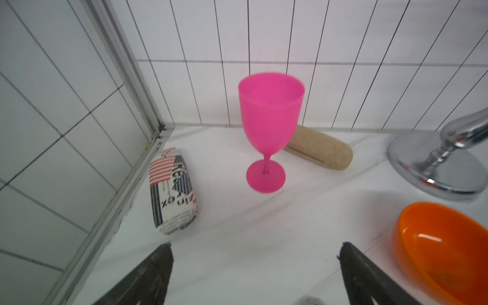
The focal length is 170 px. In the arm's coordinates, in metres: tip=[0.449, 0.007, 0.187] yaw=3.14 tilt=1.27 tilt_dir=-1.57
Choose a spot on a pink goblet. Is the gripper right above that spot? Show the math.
Pink goblet: pixel (269, 126)
Where the gripper would land: (250, 296)
Error right in the picture ≈ 0.022 m
Error up in the picture ≈ 0.125 m
Picture right, in the arm's axes = (cos(yaw), sin(yaw)) = (cos(3.14), sin(3.14)) = (-1.000, 0.002)
Picture up, in the arm's axes = (-sin(yaw), cos(yaw)) = (-0.002, -1.000)
Move = error right × picture right + error up × picture up = 0.022 × (-1.000, 0.002) + 0.125 × (-0.002, -1.000) = (-0.022, -0.125) m
Goal = tip + move = (0.449, 0.007) + (-0.022, -0.125) = (0.427, -0.118) m
Length of the move = √((-0.022)² + (-0.125)²) = 0.127 m
Lined up (within 0.02 m)? 0.127 ≥ 0.02, so no
